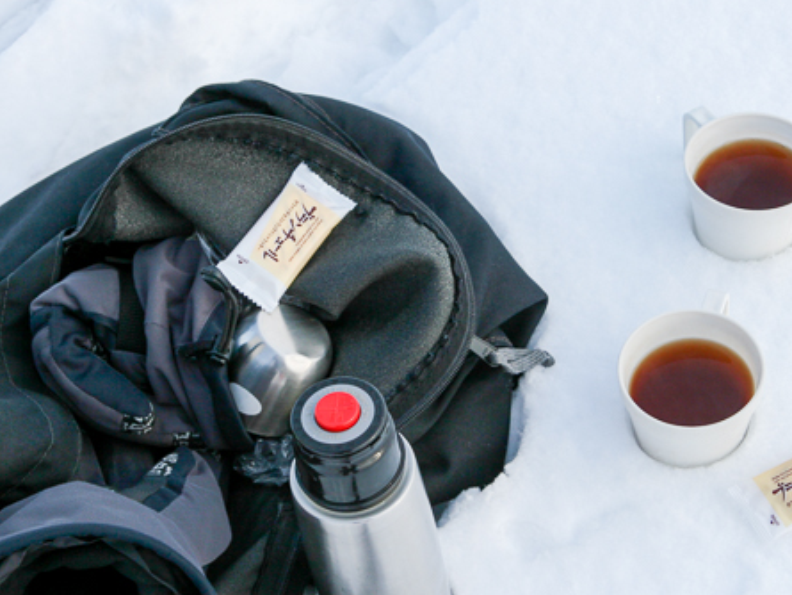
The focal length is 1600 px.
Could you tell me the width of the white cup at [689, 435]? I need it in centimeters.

about 8 centimeters

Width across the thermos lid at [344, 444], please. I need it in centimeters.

about 6 centimeters

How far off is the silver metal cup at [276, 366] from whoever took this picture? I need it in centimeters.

about 90 centimeters

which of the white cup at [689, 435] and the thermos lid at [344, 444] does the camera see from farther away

the white cup

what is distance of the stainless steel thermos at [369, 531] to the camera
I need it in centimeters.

about 78 centimeters

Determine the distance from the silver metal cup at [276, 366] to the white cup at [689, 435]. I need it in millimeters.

about 232 millimeters

